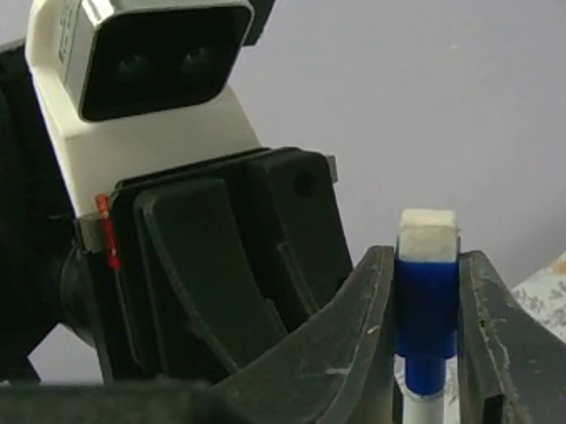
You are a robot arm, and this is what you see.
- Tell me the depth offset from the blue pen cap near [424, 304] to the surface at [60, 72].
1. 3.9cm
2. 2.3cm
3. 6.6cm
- 3
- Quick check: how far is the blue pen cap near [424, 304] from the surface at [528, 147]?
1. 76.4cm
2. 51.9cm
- 1
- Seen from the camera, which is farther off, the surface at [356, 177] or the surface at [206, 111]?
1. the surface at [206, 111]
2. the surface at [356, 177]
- 2
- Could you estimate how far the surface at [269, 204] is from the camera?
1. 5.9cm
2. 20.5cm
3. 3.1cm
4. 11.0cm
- 2
